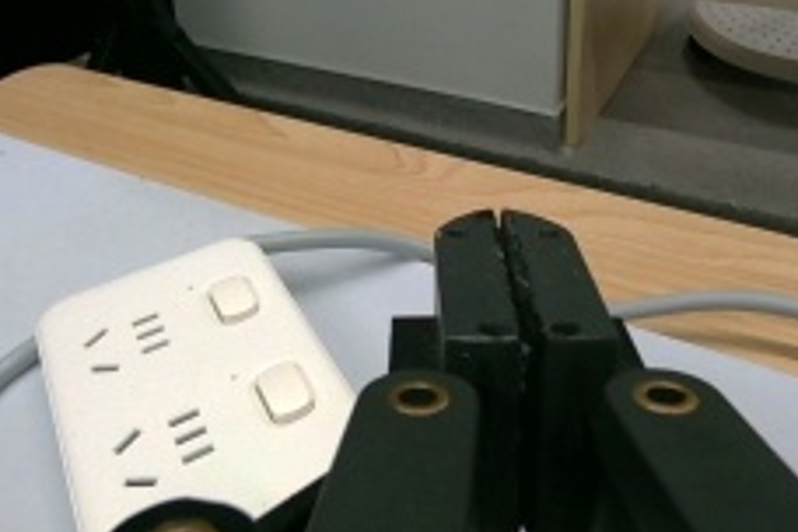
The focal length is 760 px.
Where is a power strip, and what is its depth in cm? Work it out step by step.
Location: (201, 393)
Edges: (53, 420), (330, 359)
Apparent size = sqrt((330 - 53)^2 + (420 - 359)^2) = 284 px
Real size ≈ 7.2 cm
Depth = focal length * real size / apparent size = 760 * 7.2 / 284 = 19.3 cm
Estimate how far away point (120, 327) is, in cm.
22.0
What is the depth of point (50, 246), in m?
0.30
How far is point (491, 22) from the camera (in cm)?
139.2
